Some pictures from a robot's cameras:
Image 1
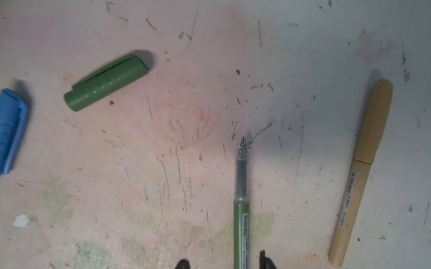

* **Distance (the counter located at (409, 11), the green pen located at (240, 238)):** 21 centimetres.
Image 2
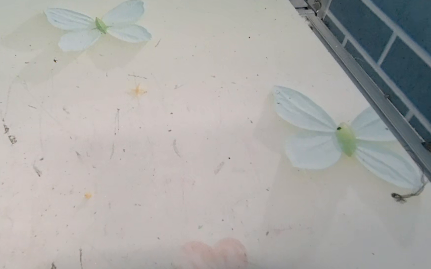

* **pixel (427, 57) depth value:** 36 centimetres.
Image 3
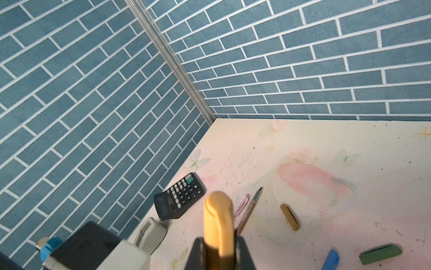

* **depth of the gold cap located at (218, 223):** 8 centimetres.
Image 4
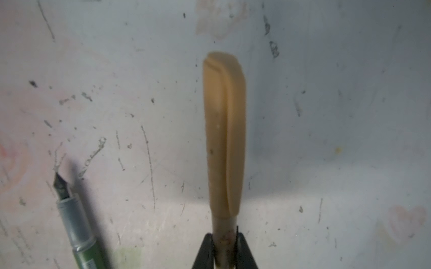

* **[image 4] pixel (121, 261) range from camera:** 11 centimetres.
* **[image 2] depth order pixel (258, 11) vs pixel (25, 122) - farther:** Pixel (258, 11).
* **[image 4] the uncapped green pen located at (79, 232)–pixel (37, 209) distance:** 3 centimetres.
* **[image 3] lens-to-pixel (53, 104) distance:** 58 centimetres.
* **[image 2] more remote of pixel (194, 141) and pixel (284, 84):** Pixel (284, 84).
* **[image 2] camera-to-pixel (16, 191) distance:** 19 centimetres.
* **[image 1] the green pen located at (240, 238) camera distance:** 16 centimetres.
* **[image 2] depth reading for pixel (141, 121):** 25 centimetres.
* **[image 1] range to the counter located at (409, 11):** 17 centimetres.
